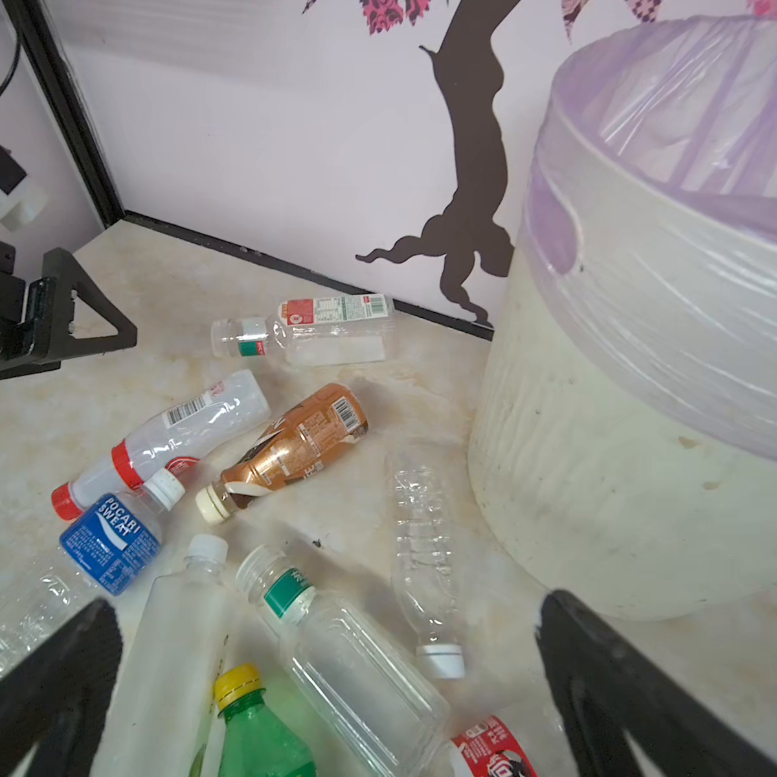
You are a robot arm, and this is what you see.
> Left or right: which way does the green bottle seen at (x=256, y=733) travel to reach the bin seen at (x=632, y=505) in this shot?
right
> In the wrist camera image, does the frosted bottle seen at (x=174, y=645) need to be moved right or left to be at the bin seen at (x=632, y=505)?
right
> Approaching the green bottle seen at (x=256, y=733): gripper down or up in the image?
down
